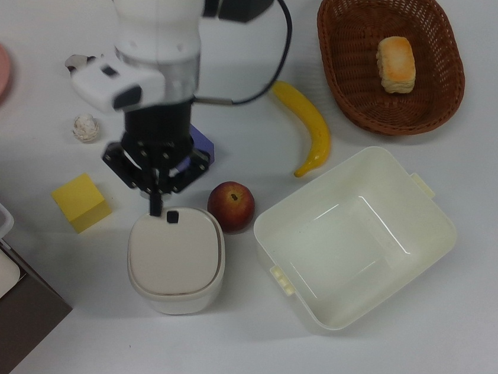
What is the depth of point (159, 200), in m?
0.649
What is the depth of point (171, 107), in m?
0.550
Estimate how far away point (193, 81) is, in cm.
54.0
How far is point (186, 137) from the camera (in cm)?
58.8
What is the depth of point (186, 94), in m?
0.540
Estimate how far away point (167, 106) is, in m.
0.551
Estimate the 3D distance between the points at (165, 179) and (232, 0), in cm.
21.5
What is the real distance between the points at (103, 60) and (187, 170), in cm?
17.1
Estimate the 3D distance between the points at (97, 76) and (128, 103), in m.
0.039
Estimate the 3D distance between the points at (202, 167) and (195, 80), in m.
0.112
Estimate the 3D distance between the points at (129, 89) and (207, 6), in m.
0.142
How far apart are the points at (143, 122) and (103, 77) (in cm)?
7.0
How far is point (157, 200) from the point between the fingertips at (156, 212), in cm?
3.1
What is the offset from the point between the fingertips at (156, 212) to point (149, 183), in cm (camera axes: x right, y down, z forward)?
-0.1, -3.7, -4.2
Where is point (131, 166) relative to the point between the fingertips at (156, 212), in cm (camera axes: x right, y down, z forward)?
-2.5, -5.8, -3.1
